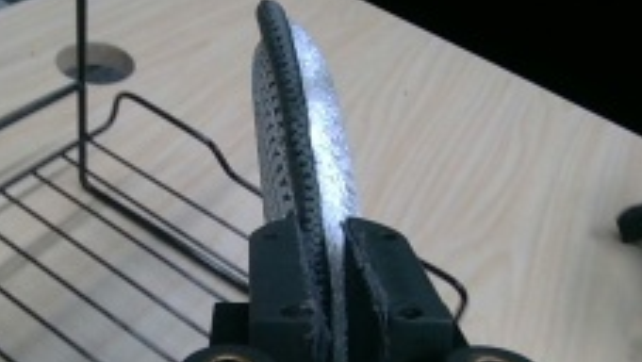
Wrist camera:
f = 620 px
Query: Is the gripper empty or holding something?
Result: Holding something
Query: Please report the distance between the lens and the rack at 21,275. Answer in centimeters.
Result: around 26.3 cm
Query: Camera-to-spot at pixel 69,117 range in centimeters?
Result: around 35.0 cm
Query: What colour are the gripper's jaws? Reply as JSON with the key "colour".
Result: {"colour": "black"}
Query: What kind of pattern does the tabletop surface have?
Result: It has a light wood-grain pattern.
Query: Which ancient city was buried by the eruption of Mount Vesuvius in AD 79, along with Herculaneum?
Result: Pompeii was buried by the eruption of Mount Vesuvius in AD 79.
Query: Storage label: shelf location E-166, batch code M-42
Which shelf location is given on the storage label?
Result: E-166
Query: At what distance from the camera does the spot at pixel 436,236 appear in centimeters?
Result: around 36.1 cm
